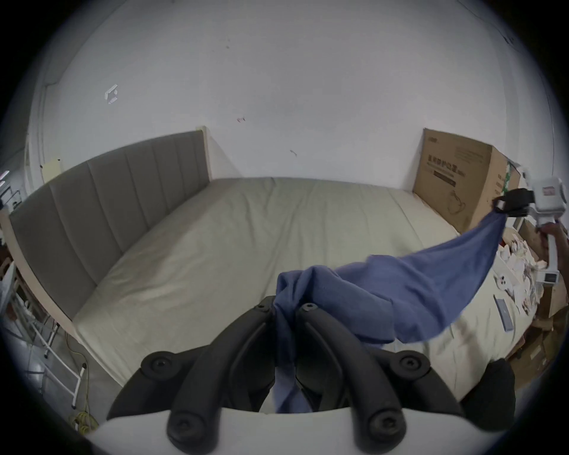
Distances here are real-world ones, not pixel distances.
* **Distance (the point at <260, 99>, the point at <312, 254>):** 37 inches.
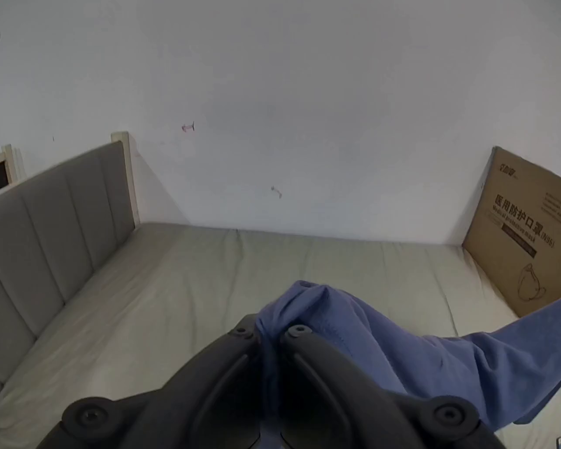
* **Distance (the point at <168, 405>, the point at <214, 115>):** 34 inches.
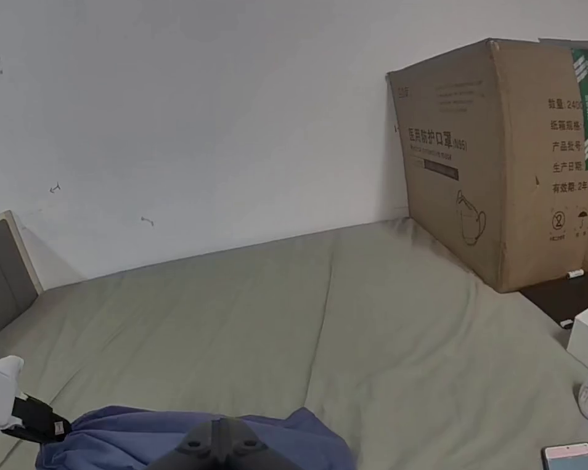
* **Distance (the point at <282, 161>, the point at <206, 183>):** 11 inches.
